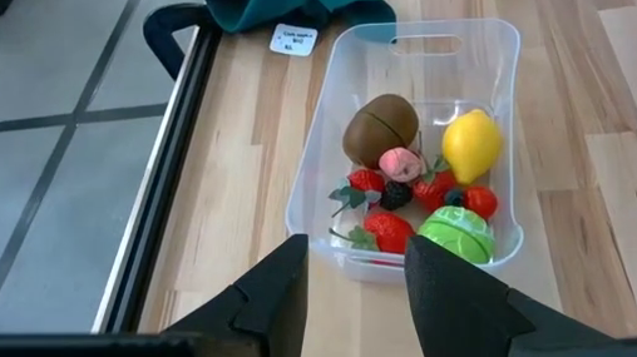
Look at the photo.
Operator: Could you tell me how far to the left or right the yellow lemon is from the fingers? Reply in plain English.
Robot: To be in line with the yellow lemon, the fingertips should slide 9.1 cm right.
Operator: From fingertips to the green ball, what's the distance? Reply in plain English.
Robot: The gap from the gripper tips to the green ball is around 15.3 cm.
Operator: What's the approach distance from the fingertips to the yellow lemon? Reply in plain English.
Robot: In the pointing direction, the distance still to close between the jaws and the yellow lemon is 18.6 cm.
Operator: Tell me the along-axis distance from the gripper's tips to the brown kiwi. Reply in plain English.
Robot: The approach-axis offset between the TCP and the brown kiwi is 21.3 cm.
